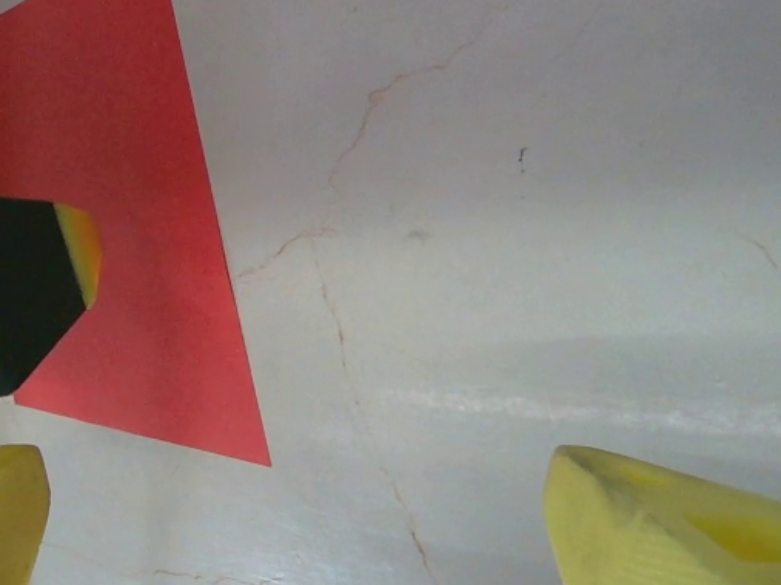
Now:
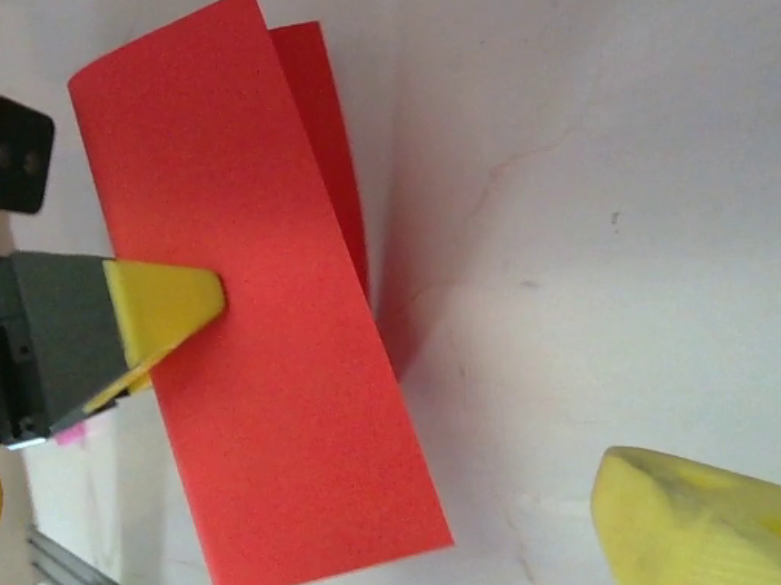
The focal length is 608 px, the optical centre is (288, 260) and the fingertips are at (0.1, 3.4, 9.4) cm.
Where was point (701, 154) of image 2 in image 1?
[626, 75]
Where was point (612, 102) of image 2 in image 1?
[520, 7]
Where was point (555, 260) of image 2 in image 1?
[450, 207]
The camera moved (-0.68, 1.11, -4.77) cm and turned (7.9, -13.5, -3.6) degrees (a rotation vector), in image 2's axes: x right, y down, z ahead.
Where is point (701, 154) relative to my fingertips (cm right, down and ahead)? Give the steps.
Match in image 1: (626, 75)
Lens distortion: small
With the camera's turn undone = (626, 75) rotated by (-7.9, 13.5, 3.6) degrees = (841, 168)
Parallax in x = 841 − 701 = 140 px
Pixels from centre = 841 − 288 = 553 px
Depth = (focal length × move right − pixels from centre × move ahead) ÷ parallax = (608 × (-0.68) − 553 × (-4.77)) ÷ 140 = (-413.44 − (-2637.81)) ÷ 140 = 2224.37 ÷ 140 = 15.9 cm
Right of the camera ≈ 11.0 cm
Down from the camera ≈ -2.8 cm
Offset = (right, down, depth) − fingertips = (11.0, -2.8, 15.9) − (0.1, 3.4, 9.4) = (10.9, -6.2, 6.5) cm
Is that point where the fingertips would close? no
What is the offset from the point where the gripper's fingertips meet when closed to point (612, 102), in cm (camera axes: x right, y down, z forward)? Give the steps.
Match in image 1: (520, 7)
Lens distortion: small
With the camera's turn undone = (520, 7) rotated by (-7.9, 13.5, 3.6) degrees = (702, 96)
Parallax in x = 702 − 612 = 90 px
Pixels from centre = 702 − 288 = 414 px
Depth = (focal length × move right − pixels from centre × move ahead) ÷ parallax = (608 × (-0.68) − 414 × (-4.77)) ÷ 90 = (-413.44 − (-1974.78)) ÷ 90 = 1561.34 ÷ 90 = 17.3 cm
Right of the camera = (x − centre x) × depth ÷ focal length = (612 − 288) × 17.3 ÷ 608 = 9.2 cm
Down from the camera = (y − centre y) × depth ÷ focal length = (102 − 260) × 17.3 ÷ 608 = -4.5 cm
Offset = (right, down, depth) − fingertips = (9.2, -4.5, 17.3) − (0.1, 3.4, 9.4) = (9.1, -7.9, 7.9) cm
Is that point where the fingertips would close? no
